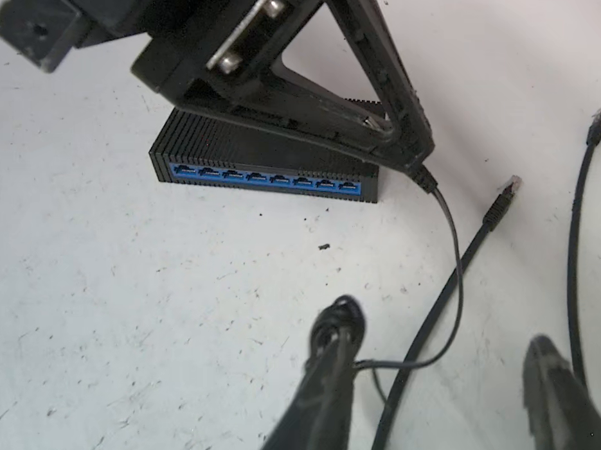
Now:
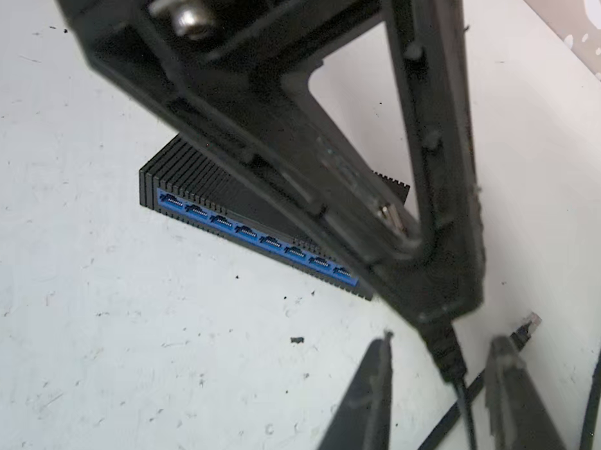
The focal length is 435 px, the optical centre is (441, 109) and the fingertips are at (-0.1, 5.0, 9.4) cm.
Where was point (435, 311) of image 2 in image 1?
[412, 160]
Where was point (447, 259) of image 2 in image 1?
[410, 133]
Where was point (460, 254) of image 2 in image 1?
[415, 127]
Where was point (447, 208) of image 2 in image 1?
[402, 107]
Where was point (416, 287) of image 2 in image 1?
[399, 153]
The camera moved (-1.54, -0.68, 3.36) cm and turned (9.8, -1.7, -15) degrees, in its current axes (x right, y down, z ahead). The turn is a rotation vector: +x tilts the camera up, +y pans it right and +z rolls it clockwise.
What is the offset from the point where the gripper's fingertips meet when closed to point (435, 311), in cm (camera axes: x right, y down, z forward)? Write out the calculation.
Same point in image 1: (412, 160)
Lens distortion: small, but non-square pixels can throw off triangulation
Estimated depth: about 8.2 cm
Right of the camera: about -0.1 cm
Down from the camera: about 3.6 cm
Offset = (right, down, depth) - fingertips = (-0.1, 3.6, 8.2) - (-0.1, 5.0, 9.4) = (0.0, -1.4, -1.2) cm
If I closed now, would that point be between the fingertips? no
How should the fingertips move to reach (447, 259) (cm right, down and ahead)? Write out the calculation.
Same point in image 1: (410, 133)
Lens distortion: small, but non-square pixels can throw off triangulation
Estimated depth: about 8.1 cm
Right of the camera: about 0.1 cm
Down from the camera: about 2.6 cm
Offset = (right, down, depth) - fingertips = (0.1, 2.6, 8.1) - (-0.1, 5.0, 9.4) = (0.2, -2.4, -1.3) cm
If I closed now, would that point be between the fingertips? no
